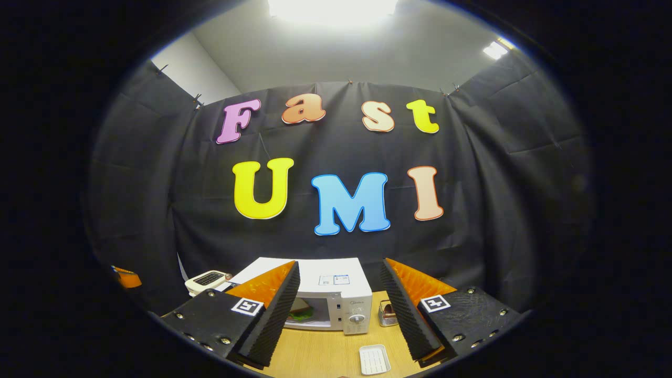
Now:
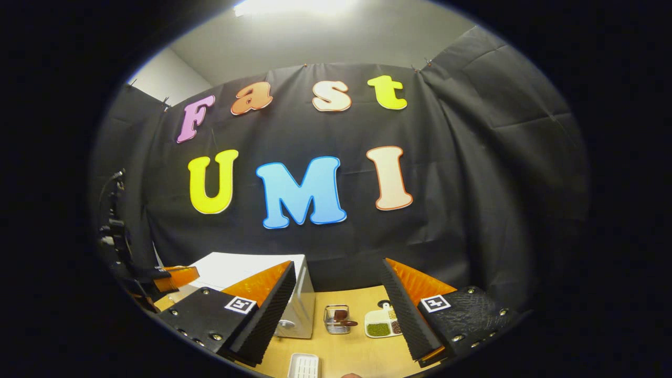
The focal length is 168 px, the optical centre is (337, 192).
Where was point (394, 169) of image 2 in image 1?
[429, 186]
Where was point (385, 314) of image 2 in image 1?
hidden
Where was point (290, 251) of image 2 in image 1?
[338, 255]
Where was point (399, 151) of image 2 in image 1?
[433, 171]
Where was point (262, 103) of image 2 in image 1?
[315, 115]
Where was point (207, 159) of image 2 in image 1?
[256, 165]
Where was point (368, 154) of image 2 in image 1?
[409, 172]
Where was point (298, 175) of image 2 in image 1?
[351, 187]
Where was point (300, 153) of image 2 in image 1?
[352, 167]
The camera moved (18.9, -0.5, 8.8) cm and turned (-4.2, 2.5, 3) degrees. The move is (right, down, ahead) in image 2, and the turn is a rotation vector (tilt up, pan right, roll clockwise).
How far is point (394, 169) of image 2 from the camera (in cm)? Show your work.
Match in image 1: (429, 186)
Lens distortion: too large to triangulate
Depth ~ 71.9 cm
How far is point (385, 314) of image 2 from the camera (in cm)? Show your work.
Match in image 1: hidden, so can't triangulate
Depth ~ 39.4 cm
